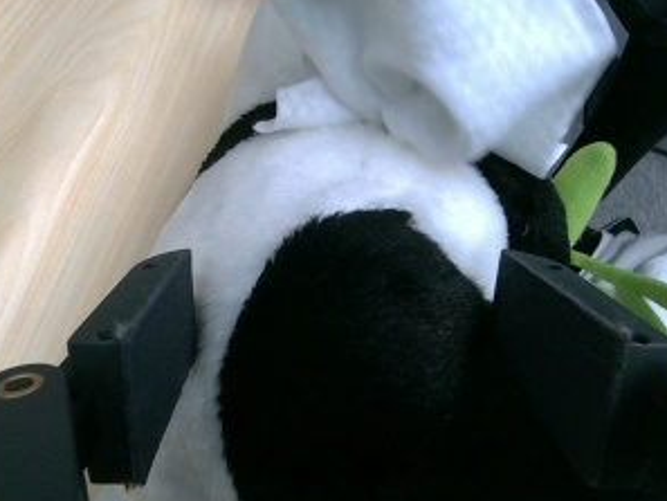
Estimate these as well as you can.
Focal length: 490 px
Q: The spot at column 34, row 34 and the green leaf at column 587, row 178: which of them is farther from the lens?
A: The spot at column 34, row 34, I'd say.
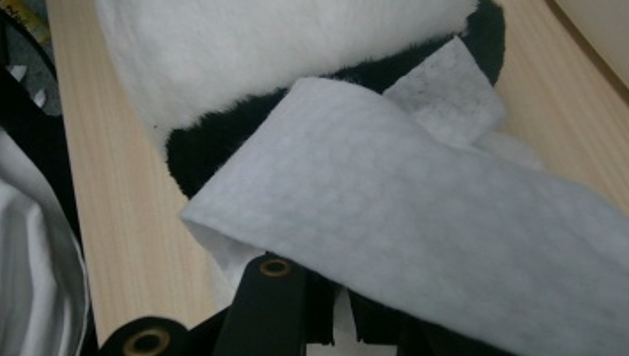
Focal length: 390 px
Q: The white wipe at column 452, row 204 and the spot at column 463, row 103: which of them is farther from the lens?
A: The spot at column 463, row 103, I'd say.
